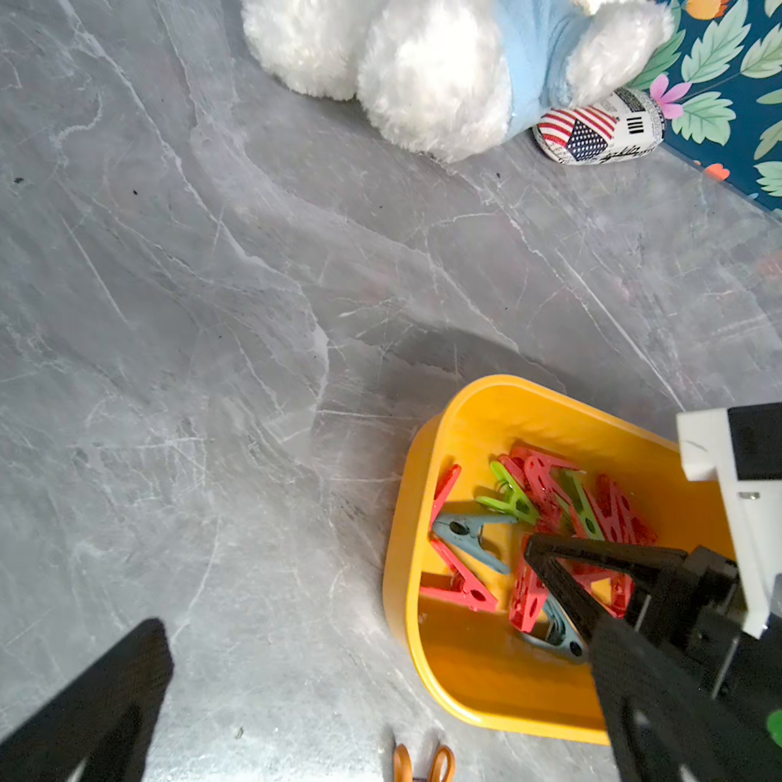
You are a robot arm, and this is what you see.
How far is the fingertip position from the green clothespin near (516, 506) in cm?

21.8 cm

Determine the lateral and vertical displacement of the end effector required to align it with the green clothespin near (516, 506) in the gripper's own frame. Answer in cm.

Right 8.5 cm / down 10.9 cm

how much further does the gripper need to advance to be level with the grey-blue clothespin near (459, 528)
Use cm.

15.0 cm

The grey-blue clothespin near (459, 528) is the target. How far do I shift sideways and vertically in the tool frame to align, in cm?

Right 4.4 cm / down 11.0 cm

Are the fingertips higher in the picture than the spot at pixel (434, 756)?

Yes

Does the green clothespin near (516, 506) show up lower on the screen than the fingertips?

No

